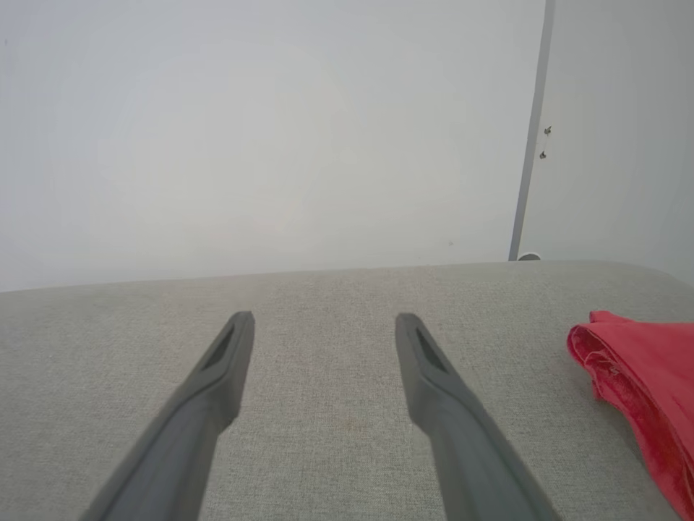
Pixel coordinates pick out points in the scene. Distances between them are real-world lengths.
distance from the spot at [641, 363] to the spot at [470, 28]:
461 millimeters
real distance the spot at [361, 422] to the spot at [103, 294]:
396 millimeters
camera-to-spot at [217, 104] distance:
526 millimeters
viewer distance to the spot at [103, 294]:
448 millimeters
